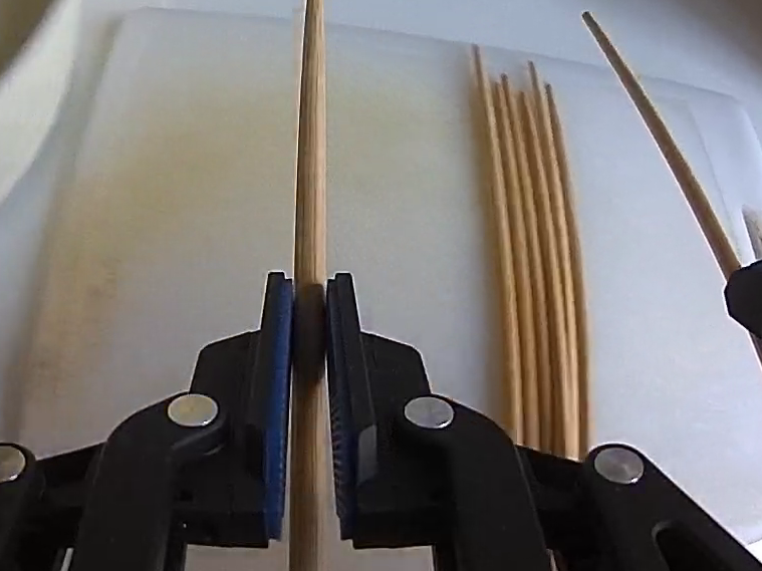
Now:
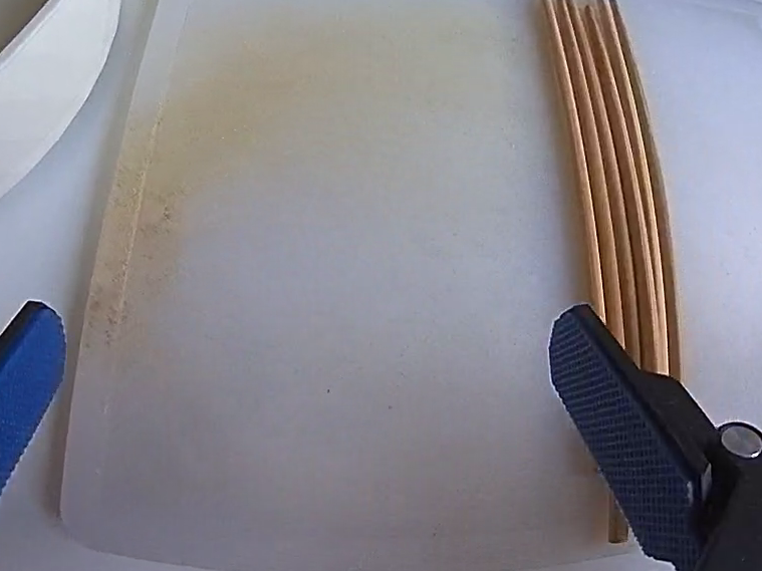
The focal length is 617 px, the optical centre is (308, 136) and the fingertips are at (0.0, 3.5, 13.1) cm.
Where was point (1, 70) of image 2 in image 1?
out of view
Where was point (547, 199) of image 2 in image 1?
[470, 288]
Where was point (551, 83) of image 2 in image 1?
[481, 169]
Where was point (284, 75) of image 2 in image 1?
[225, 148]
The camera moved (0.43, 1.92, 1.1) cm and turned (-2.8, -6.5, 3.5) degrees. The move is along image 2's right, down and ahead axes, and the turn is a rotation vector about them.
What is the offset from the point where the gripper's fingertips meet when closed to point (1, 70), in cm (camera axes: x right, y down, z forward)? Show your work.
Same point in image 1: out of view, so can't triangulate
Estimated depth ≈ 18.0 cm
Right of the camera ≈ -9.9 cm
Down from the camera ≈ -2.1 cm
From the fingertips = (right, down, depth) - fingertips = (-9.9, -2.1, 18.0) - (0.0, 3.5, 13.1) = (-9.9, -5.6, 4.9) cm
Between the fingers? no
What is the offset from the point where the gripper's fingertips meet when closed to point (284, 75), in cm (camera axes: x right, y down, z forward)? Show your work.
Same point in image 1: (225, 148)
Lens distortion: small
Without the rotation = (225, 148) rotated by (2.8, 6.5, -3.5) degrees = (295, 121)
Disparity in y = 121 - 75 = 46 px
Pixels from centre = 121 - 136 = -15 px
Depth = (focal length × move down - pixels from centre × move ahead) / disparity = (617 × 1.92 - (-15) × 1.1) / 46 = (1184.64 - (-16.5)) / 46 = 1201.14 / 46 = 26.1 cm
Right of the camera = (x - centre x) × depth / focal length = (284 - 308) × 26.1 / 617 = -1.0 cm
Down from the camera = (y - centre y) × depth / focal length = (75 - 136) × 26.1 / 617 = -2.6 cm
From the fingertips = (right, down, depth) - fingertips = (-1.0, -2.6, 26.1) - (0.0, 3.5, 13.1) = (-1.0, -6.1, 13.0) cm
Between the fingers? no
